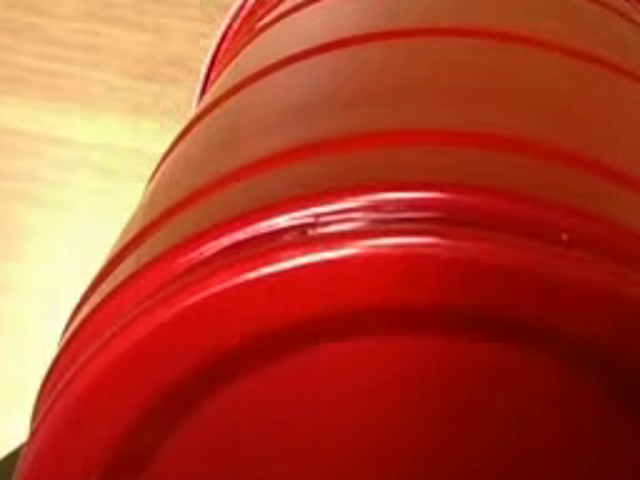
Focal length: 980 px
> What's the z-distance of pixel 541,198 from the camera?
Approx. 6.7 cm.
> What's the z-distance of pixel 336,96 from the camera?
Approx. 8.2 cm.
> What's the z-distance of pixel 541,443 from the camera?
Approx. 7.0 cm.
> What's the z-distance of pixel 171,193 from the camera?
Approx. 8.1 cm.
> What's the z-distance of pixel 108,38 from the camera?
Approx. 28.4 cm.
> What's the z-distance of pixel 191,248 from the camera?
Approx. 7.1 cm.
